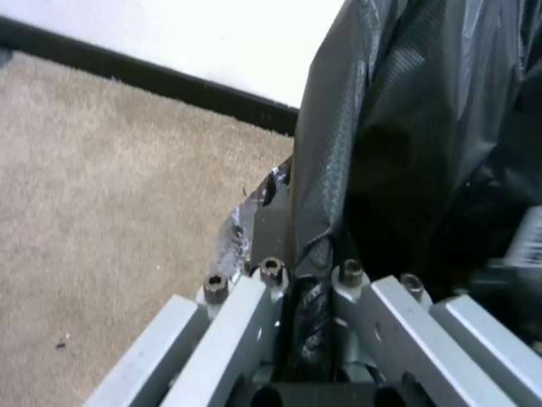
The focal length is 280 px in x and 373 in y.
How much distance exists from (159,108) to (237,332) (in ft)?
1.887

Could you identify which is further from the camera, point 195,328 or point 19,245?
point 19,245

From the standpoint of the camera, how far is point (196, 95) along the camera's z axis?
1.904ft

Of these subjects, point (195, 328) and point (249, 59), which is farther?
point (249, 59)

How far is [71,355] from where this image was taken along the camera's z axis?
0.381 m

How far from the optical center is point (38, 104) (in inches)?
21.61

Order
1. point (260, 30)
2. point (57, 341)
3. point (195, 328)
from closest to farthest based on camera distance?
point (195, 328), point (57, 341), point (260, 30)

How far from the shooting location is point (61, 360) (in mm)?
379

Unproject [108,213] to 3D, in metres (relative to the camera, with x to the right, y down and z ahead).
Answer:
(-0.275, 0.011, 0.463)

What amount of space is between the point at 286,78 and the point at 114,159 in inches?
13.61

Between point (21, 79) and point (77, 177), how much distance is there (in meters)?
0.233

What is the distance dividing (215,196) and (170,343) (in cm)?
43.9

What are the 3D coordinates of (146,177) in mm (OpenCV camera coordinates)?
(-225, -38, 499)

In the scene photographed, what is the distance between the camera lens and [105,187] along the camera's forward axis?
0.483m

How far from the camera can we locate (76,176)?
0.494 metres

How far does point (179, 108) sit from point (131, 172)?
0.148 meters

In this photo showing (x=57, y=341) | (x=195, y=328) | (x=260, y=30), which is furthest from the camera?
(x=260, y=30)

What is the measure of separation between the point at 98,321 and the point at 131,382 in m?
0.409

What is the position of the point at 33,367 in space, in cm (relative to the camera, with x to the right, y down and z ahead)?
(-32.4, 16.6, 37.1)

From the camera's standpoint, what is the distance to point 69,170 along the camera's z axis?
0.499m

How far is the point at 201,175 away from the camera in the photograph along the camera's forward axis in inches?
20.51

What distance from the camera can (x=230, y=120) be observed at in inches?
23.45

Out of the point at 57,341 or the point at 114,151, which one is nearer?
the point at 57,341
